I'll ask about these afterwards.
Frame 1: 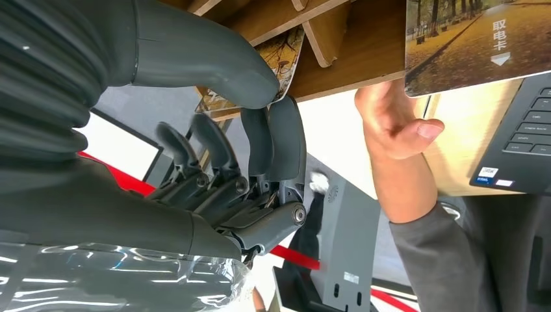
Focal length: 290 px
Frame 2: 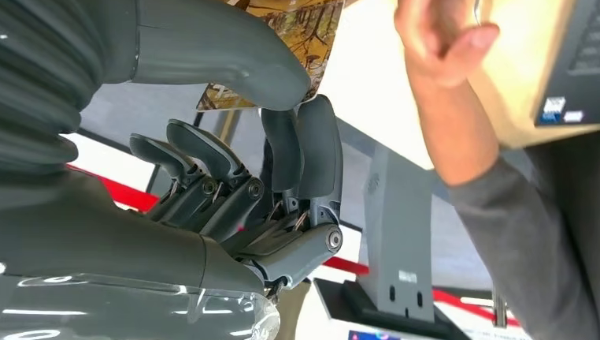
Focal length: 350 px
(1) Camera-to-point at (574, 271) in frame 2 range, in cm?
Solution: ~38.5 cm
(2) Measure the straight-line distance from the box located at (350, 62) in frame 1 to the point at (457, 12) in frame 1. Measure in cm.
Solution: ~3.9 cm
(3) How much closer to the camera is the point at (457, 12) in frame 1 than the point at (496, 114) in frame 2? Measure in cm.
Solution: 29.3 cm
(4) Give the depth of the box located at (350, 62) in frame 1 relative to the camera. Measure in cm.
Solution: ~11.5 cm
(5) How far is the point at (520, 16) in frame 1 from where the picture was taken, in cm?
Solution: ~7.5 cm
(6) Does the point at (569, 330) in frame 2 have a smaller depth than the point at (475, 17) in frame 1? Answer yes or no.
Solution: no
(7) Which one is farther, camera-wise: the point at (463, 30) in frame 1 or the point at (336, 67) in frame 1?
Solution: the point at (336, 67) in frame 1
